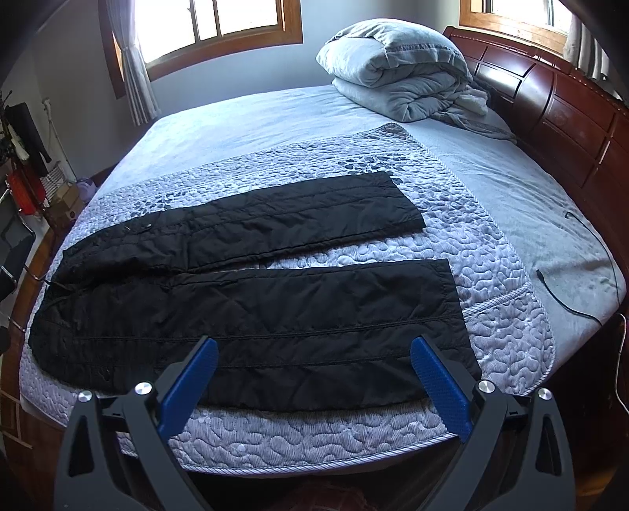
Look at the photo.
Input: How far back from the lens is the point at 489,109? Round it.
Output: 27 inches
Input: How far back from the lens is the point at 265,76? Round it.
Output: 57 inches
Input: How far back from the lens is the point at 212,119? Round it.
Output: 38 inches
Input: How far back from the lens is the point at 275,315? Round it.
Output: 13 inches
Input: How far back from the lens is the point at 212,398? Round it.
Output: 10 inches
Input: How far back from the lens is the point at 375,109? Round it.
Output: 33 inches
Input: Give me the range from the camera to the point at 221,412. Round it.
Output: 10 inches
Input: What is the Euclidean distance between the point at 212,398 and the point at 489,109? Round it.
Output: 53 inches
